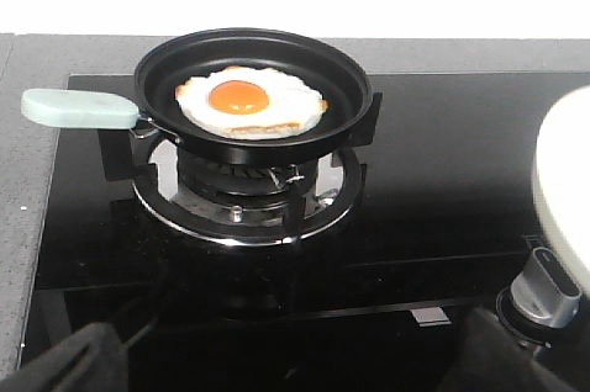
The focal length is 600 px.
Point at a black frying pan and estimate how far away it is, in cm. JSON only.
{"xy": [200, 53], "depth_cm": 46.8}
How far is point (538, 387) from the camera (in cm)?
8.9
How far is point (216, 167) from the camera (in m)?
0.42
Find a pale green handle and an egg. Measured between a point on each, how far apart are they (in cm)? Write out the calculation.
Pale green handle: pixel (68, 109), depth ≈ 32.2 cm
Egg: pixel (238, 102), depth ≈ 41.9 cm
Difference across the image ≈ 8.3 cm
Depth difference = 41.9 - 32.2 = 9.7 cm
Total distance = √(difference across the image² + depth difference²) = √(8.3² + 9.7²) = 12.8 cm
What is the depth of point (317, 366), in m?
0.35
